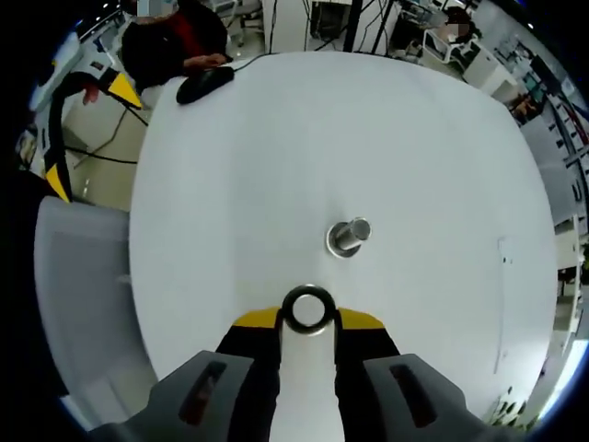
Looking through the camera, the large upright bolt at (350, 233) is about 0.144 m away.
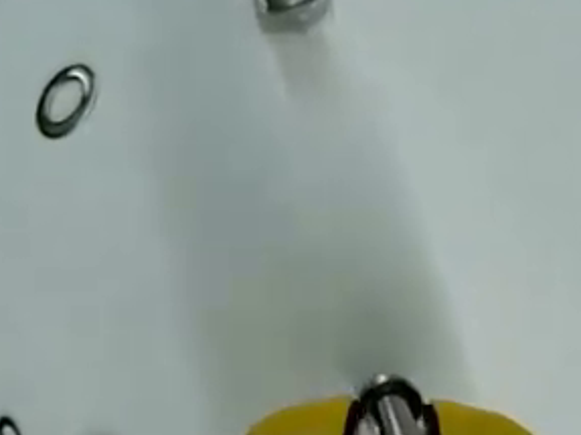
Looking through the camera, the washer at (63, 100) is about 0.175 m away.
